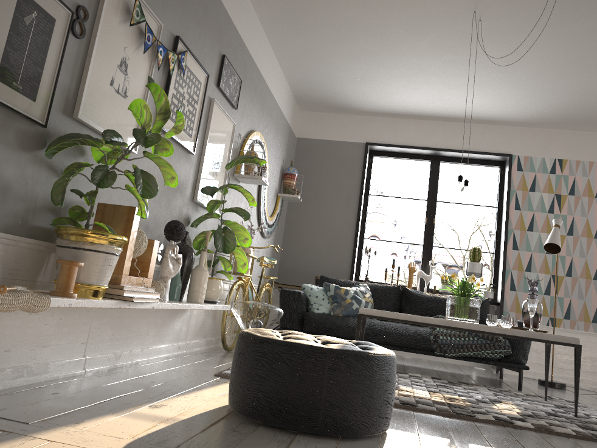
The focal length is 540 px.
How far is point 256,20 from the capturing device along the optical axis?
4.90 metres

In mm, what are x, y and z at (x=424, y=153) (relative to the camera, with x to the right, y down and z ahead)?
(1649, -923, 7012)

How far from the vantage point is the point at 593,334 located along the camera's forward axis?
621cm

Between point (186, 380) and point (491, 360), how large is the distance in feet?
9.79

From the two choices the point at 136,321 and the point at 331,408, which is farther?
the point at 136,321

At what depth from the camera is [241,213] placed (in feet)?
12.9

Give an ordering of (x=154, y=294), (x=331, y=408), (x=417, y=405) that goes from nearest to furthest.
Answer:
(x=331, y=408), (x=154, y=294), (x=417, y=405)

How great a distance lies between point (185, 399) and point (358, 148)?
5.06 meters

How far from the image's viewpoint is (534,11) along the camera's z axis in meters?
4.21

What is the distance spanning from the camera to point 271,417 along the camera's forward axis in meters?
2.13

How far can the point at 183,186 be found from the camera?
3719 millimetres

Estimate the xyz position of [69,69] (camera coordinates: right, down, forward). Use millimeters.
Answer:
(-1012, -681, 2344)

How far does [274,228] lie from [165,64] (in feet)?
11.1

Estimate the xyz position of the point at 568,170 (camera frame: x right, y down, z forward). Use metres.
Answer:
(3.30, -0.66, 6.54)

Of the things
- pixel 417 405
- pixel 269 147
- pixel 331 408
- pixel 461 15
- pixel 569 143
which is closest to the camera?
pixel 331 408

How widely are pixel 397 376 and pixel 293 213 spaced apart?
3125 mm

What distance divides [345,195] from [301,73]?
174cm

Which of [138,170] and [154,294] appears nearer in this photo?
[138,170]

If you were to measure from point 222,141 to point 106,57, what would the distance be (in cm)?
177

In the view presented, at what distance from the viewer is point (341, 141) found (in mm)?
7084

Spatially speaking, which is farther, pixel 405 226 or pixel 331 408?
pixel 405 226

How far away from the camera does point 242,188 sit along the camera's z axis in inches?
159

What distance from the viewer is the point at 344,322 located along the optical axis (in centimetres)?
508
